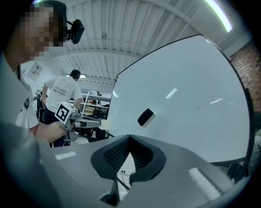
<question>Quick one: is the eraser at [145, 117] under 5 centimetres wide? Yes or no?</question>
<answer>no</answer>
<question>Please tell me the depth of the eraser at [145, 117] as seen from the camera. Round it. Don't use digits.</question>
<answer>thirty-seven centimetres</answer>
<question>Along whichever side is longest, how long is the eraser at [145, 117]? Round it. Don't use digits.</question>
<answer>twelve centimetres</answer>
